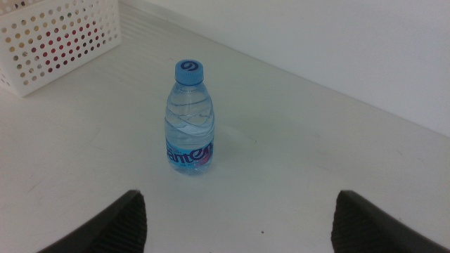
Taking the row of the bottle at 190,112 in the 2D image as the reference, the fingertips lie below it.
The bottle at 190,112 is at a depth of 15.0 inches.
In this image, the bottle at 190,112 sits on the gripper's left.
